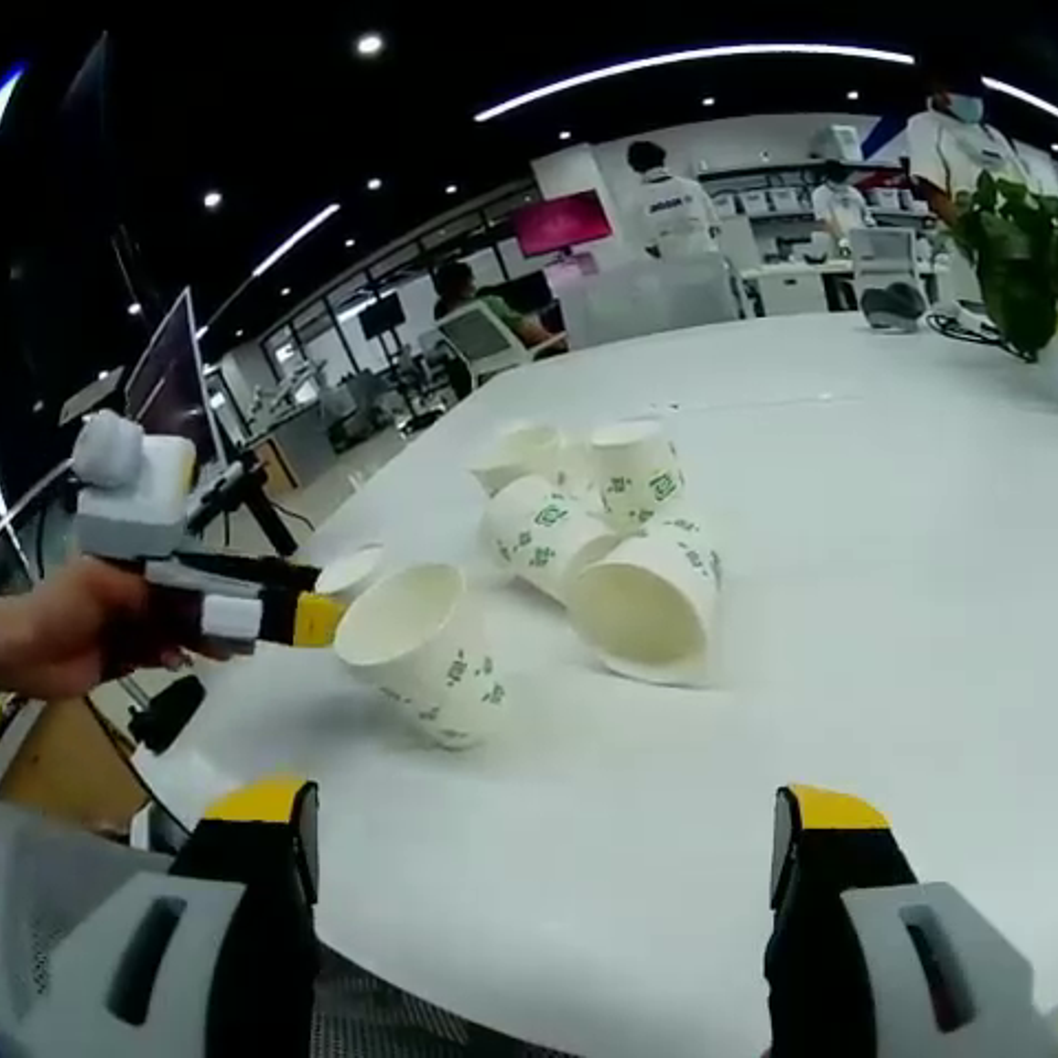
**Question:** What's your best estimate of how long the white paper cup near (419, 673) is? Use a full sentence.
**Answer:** The actual length of the white paper cup near (419, 673) is close to 3.9 in.

